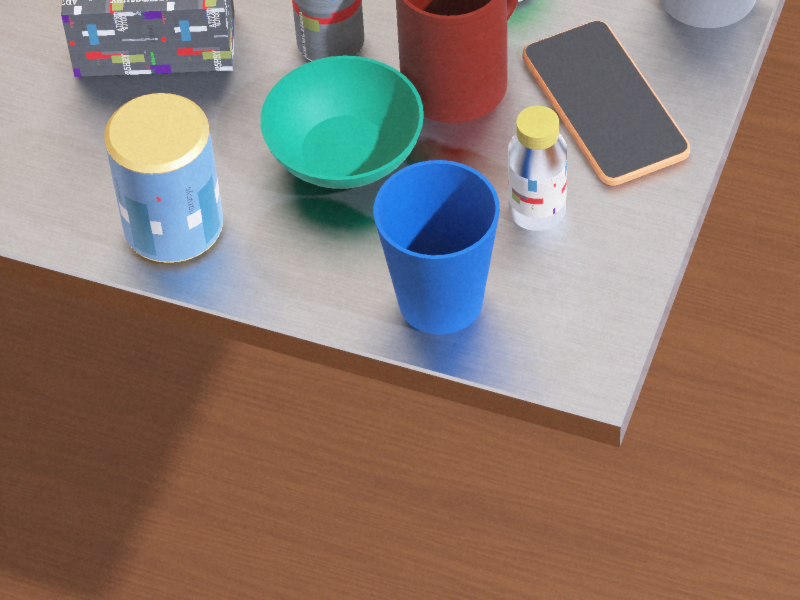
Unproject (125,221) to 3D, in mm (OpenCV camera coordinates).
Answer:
(-198, -57, 1794)

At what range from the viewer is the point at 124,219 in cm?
179.4

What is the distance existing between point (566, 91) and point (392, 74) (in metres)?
0.134

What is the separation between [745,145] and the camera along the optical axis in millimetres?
2705

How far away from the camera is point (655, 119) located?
1865 millimetres

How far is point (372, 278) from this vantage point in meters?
1.797

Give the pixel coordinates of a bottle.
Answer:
(537, 170)

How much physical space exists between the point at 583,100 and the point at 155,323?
83.4 centimetres

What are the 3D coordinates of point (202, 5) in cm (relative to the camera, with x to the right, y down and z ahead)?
(-14.8, -22.1, 186.8)

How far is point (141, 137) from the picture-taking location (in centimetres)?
174.1

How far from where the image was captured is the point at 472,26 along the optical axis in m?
1.801

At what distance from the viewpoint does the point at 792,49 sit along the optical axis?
278.5 centimetres

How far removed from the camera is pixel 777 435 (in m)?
2.480

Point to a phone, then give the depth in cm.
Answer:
(606, 103), 187.7 cm

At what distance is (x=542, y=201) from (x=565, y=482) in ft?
2.346

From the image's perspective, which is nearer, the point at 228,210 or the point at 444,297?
the point at 444,297

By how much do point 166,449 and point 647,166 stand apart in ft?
2.691
